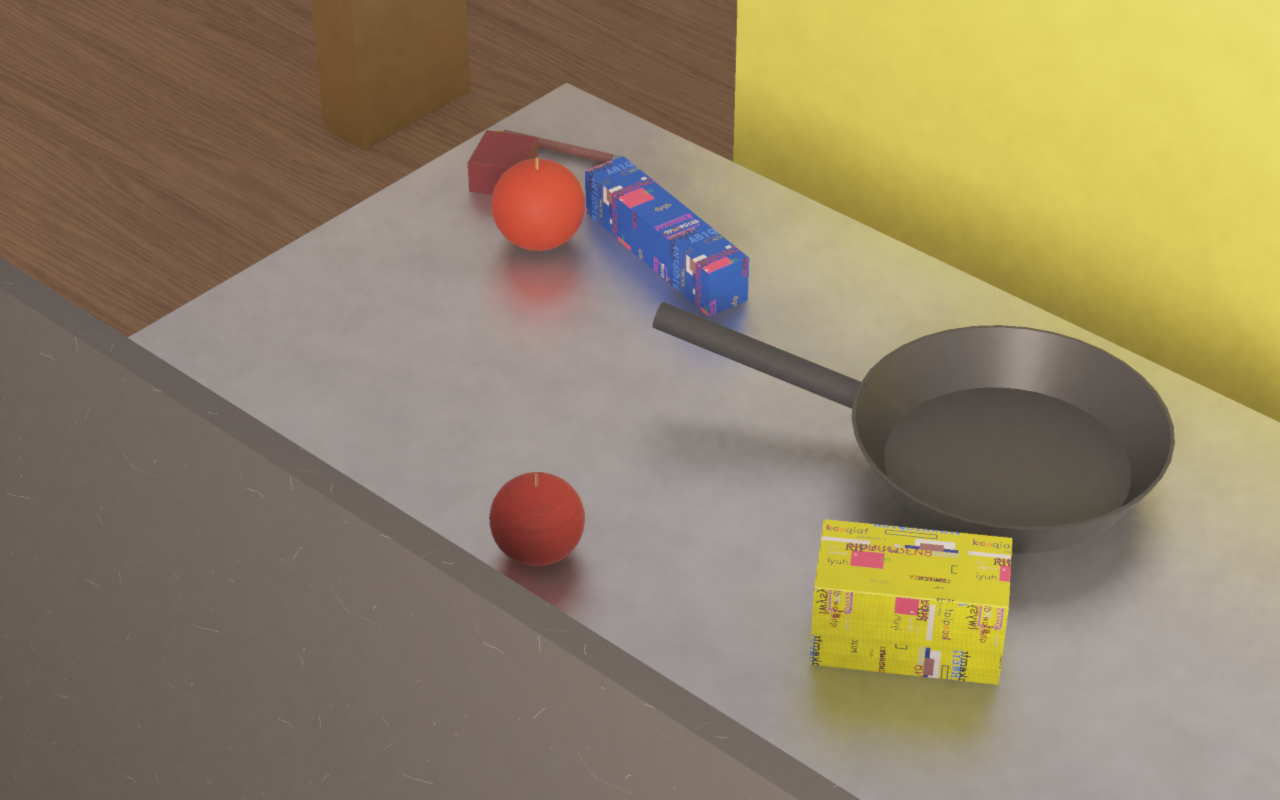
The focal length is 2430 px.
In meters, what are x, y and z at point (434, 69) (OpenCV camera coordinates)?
(-0.289, -0.466, 3.423)

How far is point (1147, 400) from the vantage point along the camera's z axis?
184.7 cm

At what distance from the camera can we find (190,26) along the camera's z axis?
3653 millimetres

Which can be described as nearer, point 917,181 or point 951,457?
point 951,457

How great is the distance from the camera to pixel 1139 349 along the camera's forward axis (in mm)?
2314

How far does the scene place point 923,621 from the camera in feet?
5.378

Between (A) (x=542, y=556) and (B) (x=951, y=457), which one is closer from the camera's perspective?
(A) (x=542, y=556)

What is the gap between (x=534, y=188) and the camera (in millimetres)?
2018

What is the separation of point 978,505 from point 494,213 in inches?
19.72

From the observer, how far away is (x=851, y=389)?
1.849 meters

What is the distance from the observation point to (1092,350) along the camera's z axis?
1.887 m

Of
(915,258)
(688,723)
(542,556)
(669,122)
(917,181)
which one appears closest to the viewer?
(688,723)

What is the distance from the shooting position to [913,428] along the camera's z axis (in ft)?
6.150

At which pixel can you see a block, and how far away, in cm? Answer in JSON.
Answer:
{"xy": [497, 158], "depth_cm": 211.8}

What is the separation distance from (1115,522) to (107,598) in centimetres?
72.7

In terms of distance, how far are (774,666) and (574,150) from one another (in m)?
0.656

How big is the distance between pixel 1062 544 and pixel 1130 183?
0.570 m

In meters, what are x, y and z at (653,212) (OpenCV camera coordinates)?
(0.011, -0.157, 2.031)
